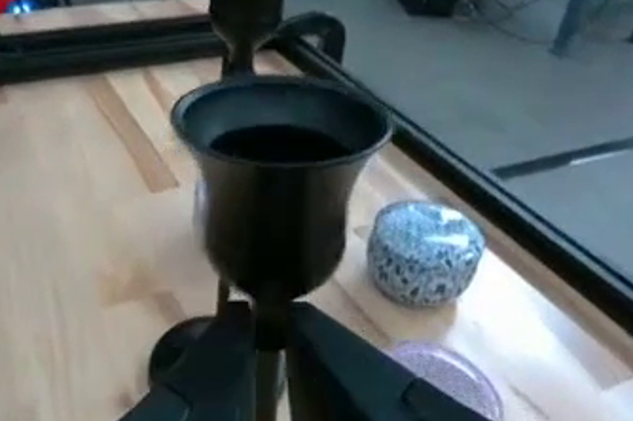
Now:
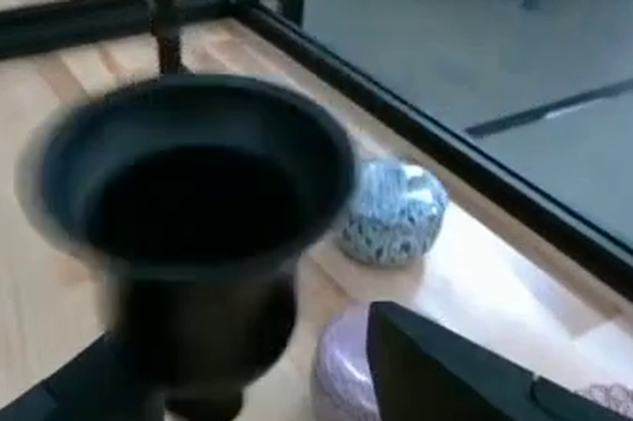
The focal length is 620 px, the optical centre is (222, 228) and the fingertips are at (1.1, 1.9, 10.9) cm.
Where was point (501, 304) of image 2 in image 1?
[530, 350]
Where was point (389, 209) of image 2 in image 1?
[427, 251]
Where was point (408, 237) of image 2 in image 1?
[443, 279]
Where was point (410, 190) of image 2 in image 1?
[447, 234]
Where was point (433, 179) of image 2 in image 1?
[469, 224]
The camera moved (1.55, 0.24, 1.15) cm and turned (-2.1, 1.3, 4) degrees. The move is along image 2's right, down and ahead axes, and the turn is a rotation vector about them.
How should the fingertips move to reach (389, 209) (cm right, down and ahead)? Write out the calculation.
Same point in image 1: (427, 251)
Lens distortion: small
With the camera's turn undone = (427, 251) rotated by (2.1, -1.3, -4) degrees = (412, 214)
Disparity in x = 412 - 389 = 23 px
Pixels from centre = 412 - 222 = 190 px
Depth = (focal length * move right - pixels from centre * move ahead) / disparity = (620 * 1.55 - 190 * 1.15) / 23 = (961 - 218.5) / 23 = 742.5 / 23 = 32.3 cm
Right of the camera = (x - centre x) * depth / focal length = (389 - 222) * 32.3 / 620 = 8.7 cm
Down from the camera = (y - centre y) * depth / focal length = (209 - 228) * 32.3 / 620 = -1.0 cm
Offset = (right, down, depth) - fingertips = (8.7, -1.0, 32.3) - (1.1, 1.9, 10.9) = (7.6, -2.9, 21.4) cm
If I closed now, would that point be between the fingertips? no
